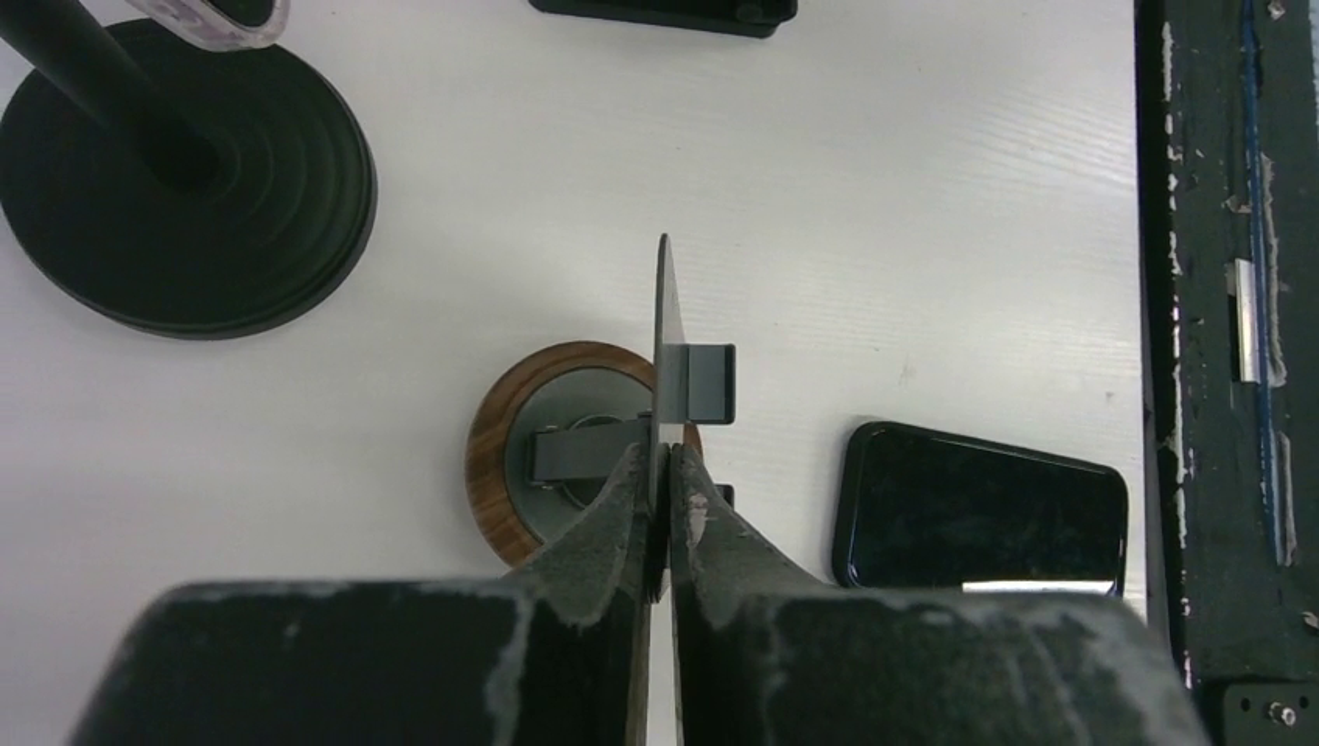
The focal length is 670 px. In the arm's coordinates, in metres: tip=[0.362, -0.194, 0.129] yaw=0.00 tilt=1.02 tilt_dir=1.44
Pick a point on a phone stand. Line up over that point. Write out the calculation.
Phone stand: at (190, 171)
Going straight down, the gripper lands at: (597, 458)
Offset right in the picture: about -0.138 m
Offset up in the picture: about 0.094 m
Picture right, in the arm's axes = (cos(yaw), sin(yaw)) = (cos(0.00), sin(0.00)) = (1.000, 0.000)
Picture up, in the arm's axes = (-sin(yaw), cos(yaw)) = (0.000, 1.000)
Move = offset right * picture right + offset up * picture up = -0.138 * (1.000, 0.000) + 0.094 * (0.000, 1.000) = (-0.138, 0.094) m
New position = tip + move = (0.362, -0.194) + (-0.138, 0.094) = (0.224, -0.100) m
Length of the move = sqrt((-0.138)^2 + 0.094^2) = 0.167 m
Already lined up (within 0.02 m)? 0.167 >= 0.02, so no
